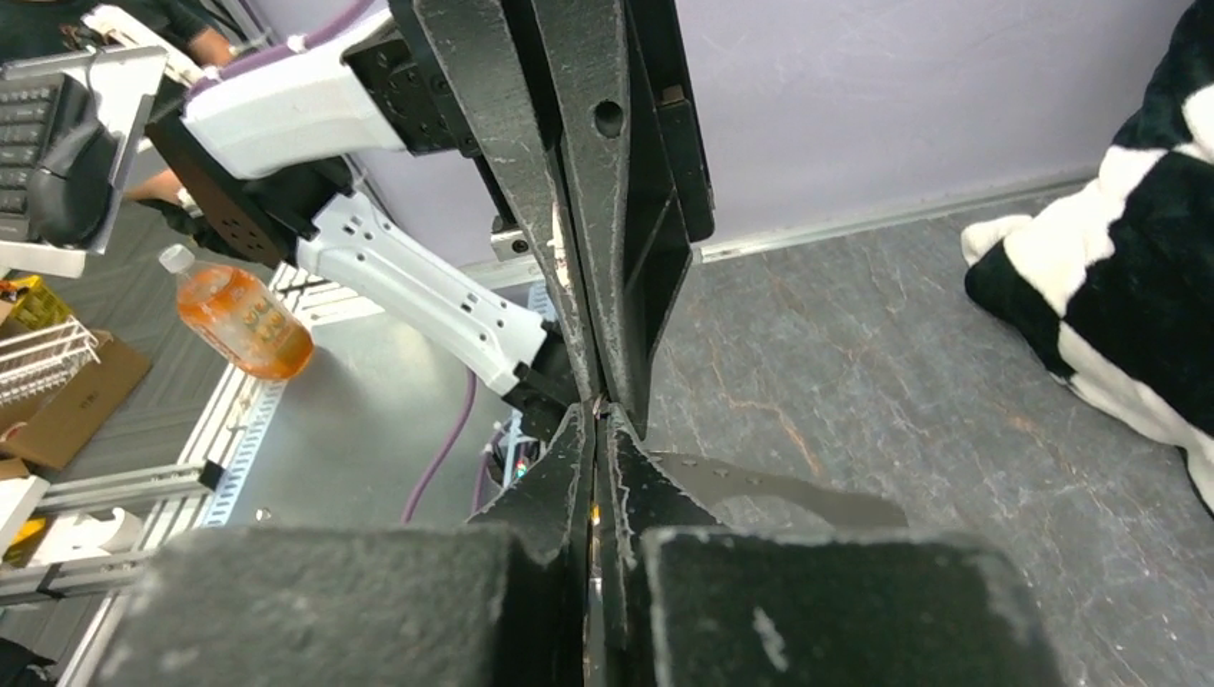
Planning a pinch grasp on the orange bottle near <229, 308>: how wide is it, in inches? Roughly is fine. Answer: 4 inches.
